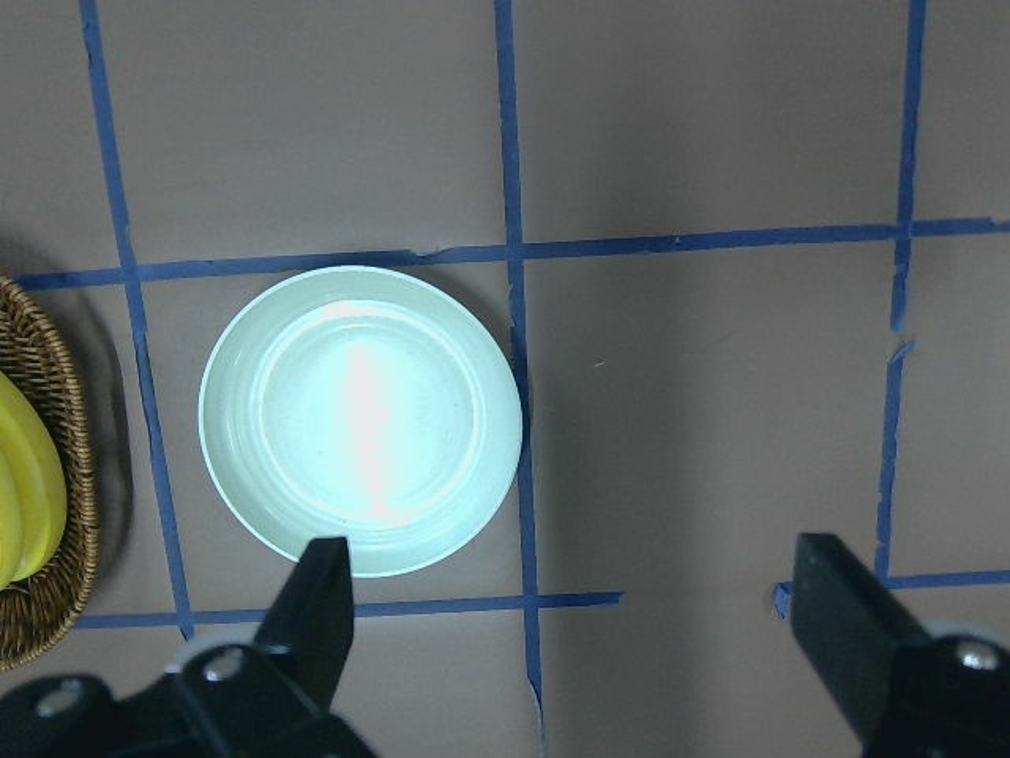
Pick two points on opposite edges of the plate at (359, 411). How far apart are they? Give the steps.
Real size ≈ 19.8 cm
Edges: (204, 378), (517, 460)
Apparent size = √((517 − 204)² + (460 − 378)²) = 324 px
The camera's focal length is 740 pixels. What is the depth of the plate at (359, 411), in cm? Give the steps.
Depth = focal length × real size ÷ apparent size = 740 × 19.8 ÷ 324 = 45.2 cm
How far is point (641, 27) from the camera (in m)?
0.43
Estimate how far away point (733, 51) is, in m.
0.43
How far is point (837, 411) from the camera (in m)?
0.48
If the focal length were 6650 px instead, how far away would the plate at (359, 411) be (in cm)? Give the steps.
Depth = focal length × real size ÷ apparent size = 6650 × 19.8 ÷ 324 = 406.4 cm
